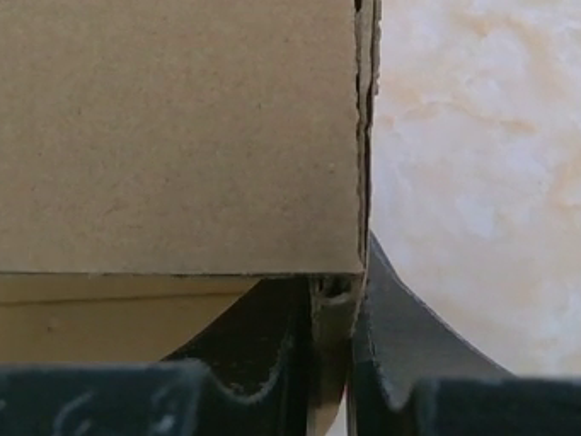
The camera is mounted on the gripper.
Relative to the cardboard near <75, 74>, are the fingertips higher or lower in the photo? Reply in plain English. In the photo, the fingertips appear lower than the cardboard near <75, 74>.
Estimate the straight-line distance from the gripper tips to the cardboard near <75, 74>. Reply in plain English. roughly 8.1 centimetres
